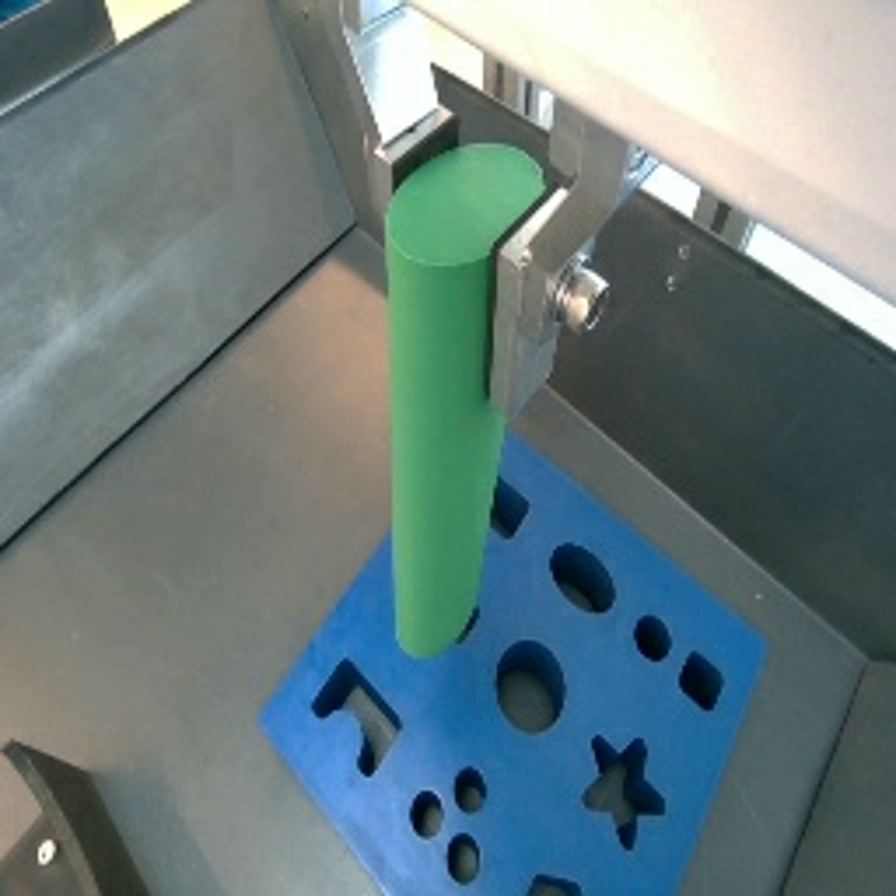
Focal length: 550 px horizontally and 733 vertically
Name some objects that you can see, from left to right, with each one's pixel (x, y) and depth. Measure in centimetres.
1. blue shape sorting board: [579, 736], 32.2 cm
2. black plastic part: [757, 404], 37.2 cm

